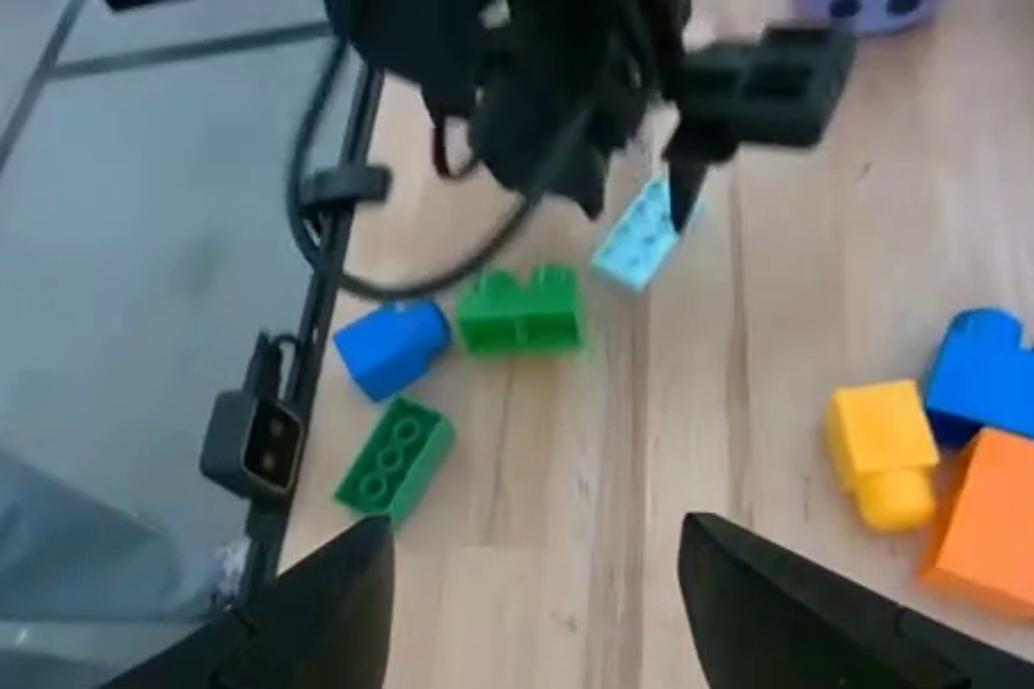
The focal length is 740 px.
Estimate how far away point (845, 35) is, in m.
0.271
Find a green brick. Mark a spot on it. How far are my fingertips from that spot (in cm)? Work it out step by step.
Where the fingertips would meet: pixel (534, 542), depth ≈ 10.9 cm
Green brick: pixel (406, 447), depth ≈ 37.2 cm
Ahead = object depth − fingertip depth = 37.2 − 10.9 = 26.3 cm
Right of the fingertips ≈ -3.9 cm
Down from the fingertips ≈ -0.3 cm
Distance = √(ahead² + right² + down²) = √(26.3² + (-3.9)² + (-0.3)²) = 26.6 cm
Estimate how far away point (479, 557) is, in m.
0.356
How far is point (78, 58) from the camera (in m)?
2.186
